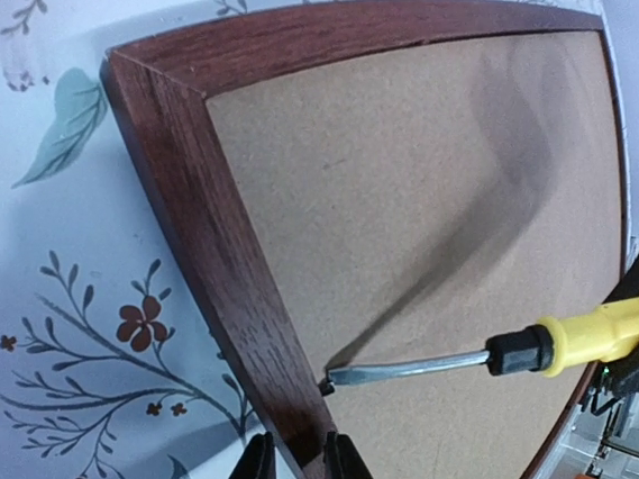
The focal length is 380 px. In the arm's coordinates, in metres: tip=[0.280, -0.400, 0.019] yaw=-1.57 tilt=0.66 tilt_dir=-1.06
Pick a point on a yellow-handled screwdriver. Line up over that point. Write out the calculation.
Yellow-handled screwdriver: pixel (606, 334)
Spot straight below the gripper: (297, 447)
Offset right in the image ≈ 0.079 m
Offset up in the image ≈ 0.027 m
Image right, in the arm's axes = (cos(yaw), sin(yaw)) = (cos(-1.57), sin(-1.57)) = (0.001, -1.000)
Image up, in the arm's axes = (-sin(yaw), cos(yaw)) = (1.000, 0.001)
Move = offset right × image right + offset up × image up = 0.079 × (0.001, -1.000) + 0.027 × (1.000, 0.001) = (0.027, -0.079) m
Goal = tip + move = (0.280, -0.400) + (0.027, -0.079) = (0.307, -0.479) m
Distance to move = √(0.027² + (-0.079)²) = 0.083 m
Lined up before moving (within 0.02 m)? 0.083 ≥ 0.02, so no
